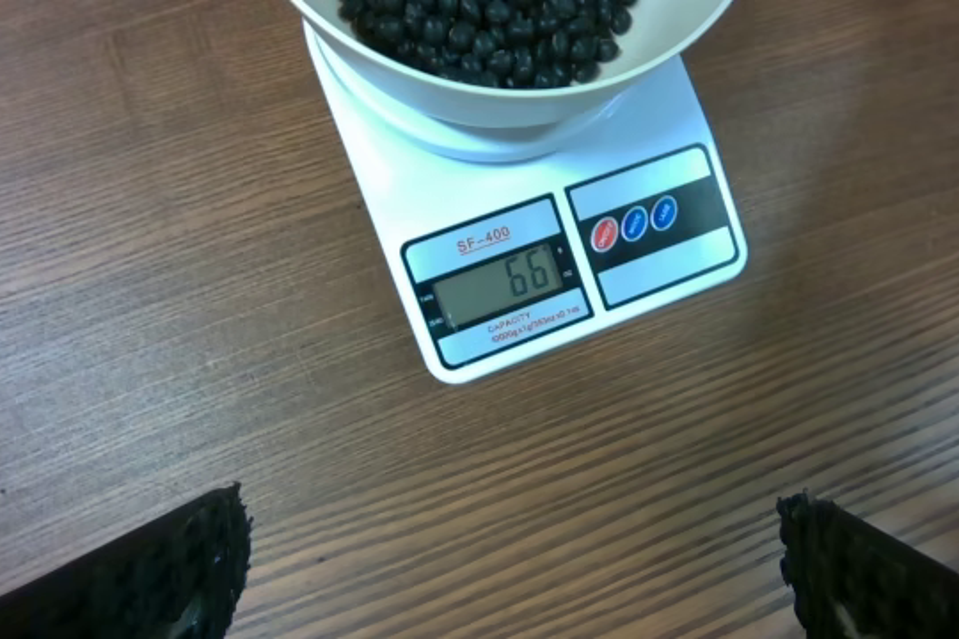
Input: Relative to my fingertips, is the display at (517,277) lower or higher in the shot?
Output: The display at (517,277) is higher in the shot.
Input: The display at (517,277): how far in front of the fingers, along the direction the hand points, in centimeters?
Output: It's 15.4 cm.
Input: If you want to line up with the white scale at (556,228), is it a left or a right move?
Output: The white scale at (556,228)? right.
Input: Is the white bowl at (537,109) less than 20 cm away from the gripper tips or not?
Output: Yes.
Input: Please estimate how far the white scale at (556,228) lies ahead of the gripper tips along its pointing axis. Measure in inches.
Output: Approx. 6.5 in.
